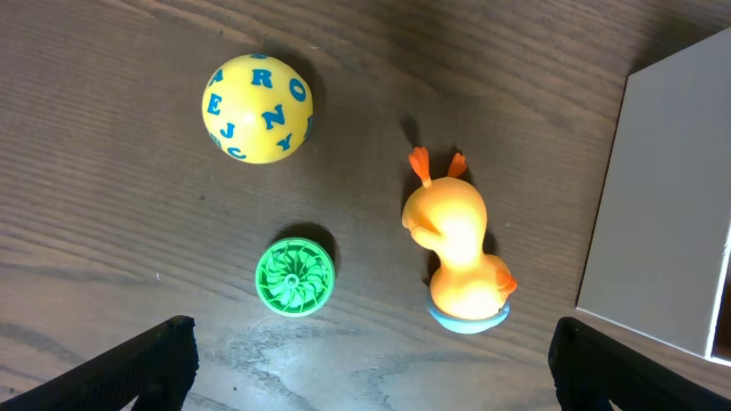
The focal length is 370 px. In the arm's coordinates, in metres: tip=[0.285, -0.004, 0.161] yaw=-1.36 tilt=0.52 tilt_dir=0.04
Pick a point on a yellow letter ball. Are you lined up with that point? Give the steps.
Yellow letter ball: pixel (257, 109)
Where the gripper would land: (343, 265)
Gap right in the picture ≈ -0.050 m
Gap up in the picture ≈ 0.092 m
Picture right, in the arm's axes = (cos(yaw), sin(yaw)) = (cos(-1.36), sin(-1.36)) = (0.209, -0.978)
Picture up, in the arm's axes = (-sin(yaw), cos(yaw)) = (0.978, 0.209)
Move = gap right × picture right + gap up × picture up = -0.050 × (0.209, -0.978) + 0.092 × (0.978, 0.209) = (0.080, 0.068) m
Target = tip + move = (0.285, -0.004) + (0.080, 0.068) = (0.365, 0.064) m
Length of the move = √(0.080² + 0.068²) = 0.105 m
Lined up (within 0.02 m)? 0.105 ≥ 0.02, so no
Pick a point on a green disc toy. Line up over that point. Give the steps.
Green disc toy: pixel (296, 275)
Where the gripper would land: (343, 265)
Gap right in the picture ≈ -0.031 m
Gap up in the picture ≈ -0.004 m
Picture right, in the arm's axes = (cos(yaw), sin(yaw)) = (cos(-1.36), sin(-1.36)) = (0.209, -0.978)
Picture up, in the arm's axes = (-sin(yaw), cos(yaw)) = (0.978, 0.209)
Move = gap right × picture right + gap up × picture up = -0.031 × (0.209, -0.978) + (-0.004) × (0.978, 0.209) = (-0.010, 0.029) m
Target = tip + move = (0.285, -0.004) + (-0.010, 0.029) = (0.275, 0.025) m
Length of the move = √((-0.010)² + 0.029²) = 0.031 m
Lined up before the move (within 0.02 m)? 0.031 ≥ 0.02, so no
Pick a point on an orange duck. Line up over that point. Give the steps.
Orange duck: pixel (459, 254)
Where the gripper would land: (343, 265)
Gap right in the picture ≈ 0.070 m
Gap up in the picture ≈ 0.012 m
Picture right, in the arm's axes = (cos(yaw), sin(yaw)) = (cos(-1.36), sin(-1.36)) = (0.209, -0.978)
Picture up, in the arm's axes = (-sin(yaw), cos(yaw)) = (0.978, 0.209)
Move = gap right × picture right + gap up × picture up = 0.070 × (0.209, -0.978) + 0.012 × (0.978, 0.209) = (0.026, -0.066) m
Target = tip + move = (0.285, -0.004) + (0.026, -0.066) = (0.311, -0.070) m
Length of the move = √(0.026² + (-0.066)²) = 0.071 m
Lined up before the move (within 0.02 m)? 0.071 ≥ 0.02, so no
